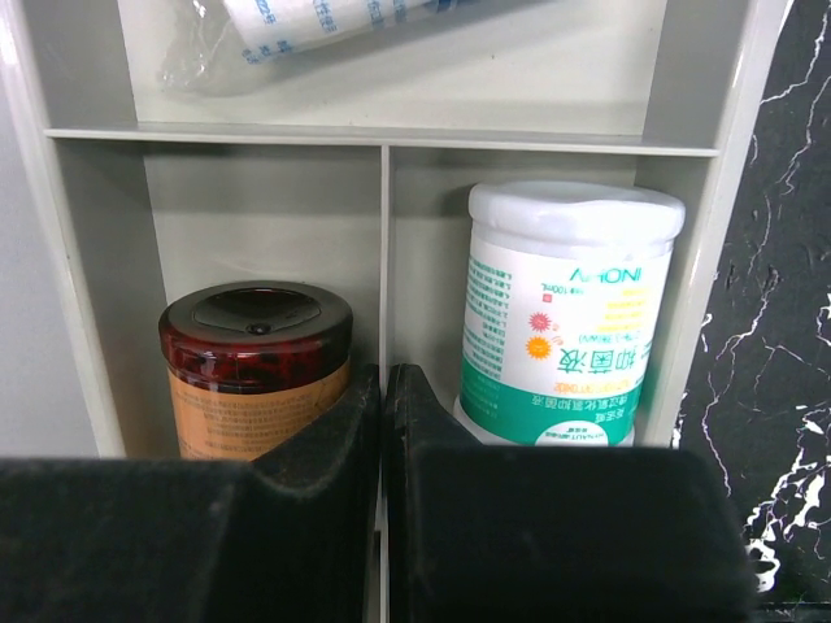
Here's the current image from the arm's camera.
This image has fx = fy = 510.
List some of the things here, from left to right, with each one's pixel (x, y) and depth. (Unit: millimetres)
brown jar: [252, 365]; 109 mm
white green plastic bottle: [566, 282]; 103 mm

